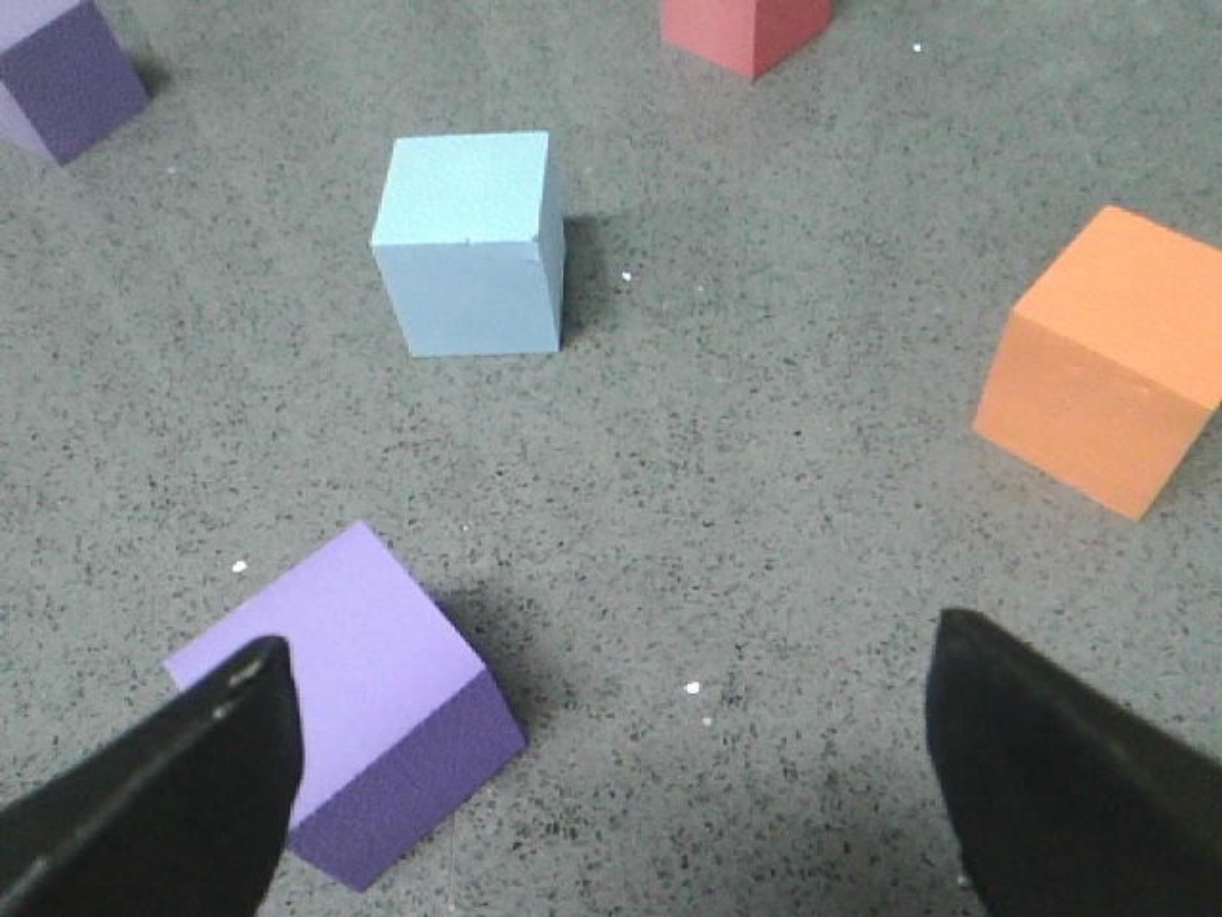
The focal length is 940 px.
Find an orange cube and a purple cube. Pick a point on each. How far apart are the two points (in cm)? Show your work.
Orange cube: at (1102, 362), depth ~ 27.4 cm
Purple cube: at (354, 698), depth ~ 23.4 cm
Offset across the image ~ 22.3 cm
Depth offset = 27.4 - 23.4 = 4.0 cm
Distance = sqrt(offset across the image**2 + depth offset**2) = sqrt(22.3**2 + 4.0**2) = 22.7 cm
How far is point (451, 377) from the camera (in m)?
0.374
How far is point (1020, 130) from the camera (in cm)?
42.7
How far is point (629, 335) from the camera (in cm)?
37.8
